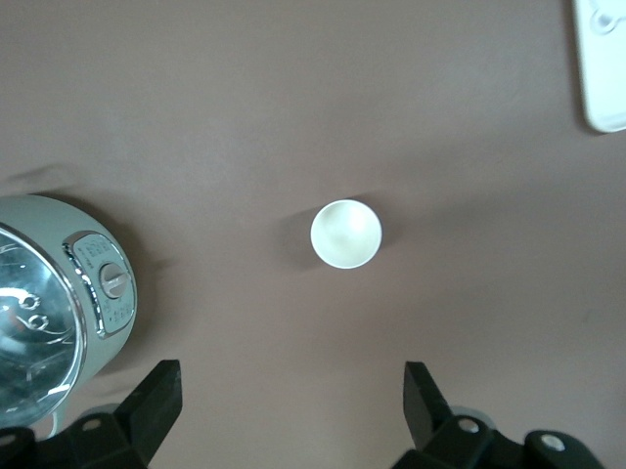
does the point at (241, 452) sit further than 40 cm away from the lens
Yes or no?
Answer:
Yes.
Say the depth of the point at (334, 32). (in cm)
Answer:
About 45.0 cm.
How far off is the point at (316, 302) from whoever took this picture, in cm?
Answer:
About 51.7 cm.
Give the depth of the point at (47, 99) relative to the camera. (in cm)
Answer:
About 45.9 cm.
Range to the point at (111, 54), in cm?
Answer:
About 45.0 cm.
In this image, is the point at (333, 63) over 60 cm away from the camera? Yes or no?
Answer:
No.
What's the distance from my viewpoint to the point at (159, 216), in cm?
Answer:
About 49.0 cm.
